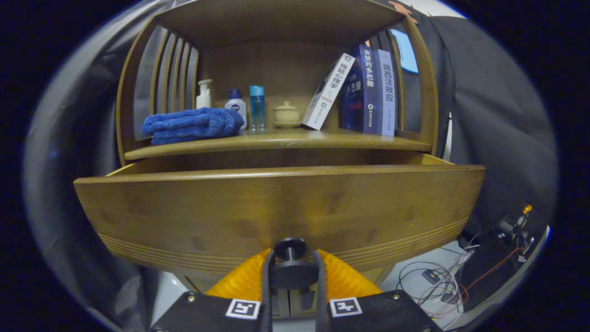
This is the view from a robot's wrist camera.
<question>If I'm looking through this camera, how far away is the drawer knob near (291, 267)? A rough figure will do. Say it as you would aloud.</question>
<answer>one hundred three millimetres</answer>
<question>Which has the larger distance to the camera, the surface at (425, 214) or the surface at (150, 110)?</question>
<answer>the surface at (150, 110)</answer>
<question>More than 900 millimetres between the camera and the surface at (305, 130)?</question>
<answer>no</answer>
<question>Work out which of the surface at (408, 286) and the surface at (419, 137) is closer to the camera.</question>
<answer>the surface at (419, 137)</answer>
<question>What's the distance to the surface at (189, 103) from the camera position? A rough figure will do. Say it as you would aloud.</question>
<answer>four hundred fifty-eight millimetres</answer>
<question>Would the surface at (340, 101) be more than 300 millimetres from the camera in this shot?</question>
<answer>yes</answer>
